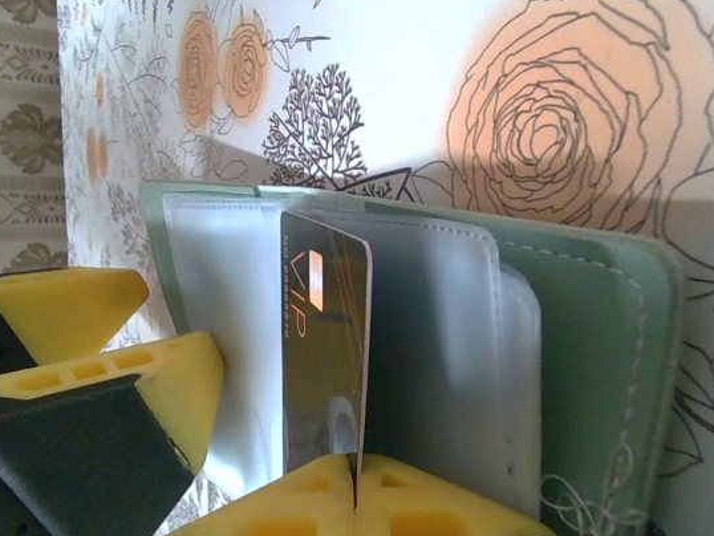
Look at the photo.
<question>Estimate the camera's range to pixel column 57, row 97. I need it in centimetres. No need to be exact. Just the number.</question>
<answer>52</answer>
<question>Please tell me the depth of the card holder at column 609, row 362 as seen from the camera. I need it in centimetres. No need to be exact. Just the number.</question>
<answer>6</answer>
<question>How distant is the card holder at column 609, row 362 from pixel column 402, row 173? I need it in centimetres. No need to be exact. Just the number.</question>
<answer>5</answer>
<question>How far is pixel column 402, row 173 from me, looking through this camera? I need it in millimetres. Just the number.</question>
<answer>99</answer>
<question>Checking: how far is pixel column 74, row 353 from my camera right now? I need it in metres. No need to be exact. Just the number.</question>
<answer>0.23</answer>
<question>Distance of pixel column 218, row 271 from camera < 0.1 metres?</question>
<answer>no</answer>
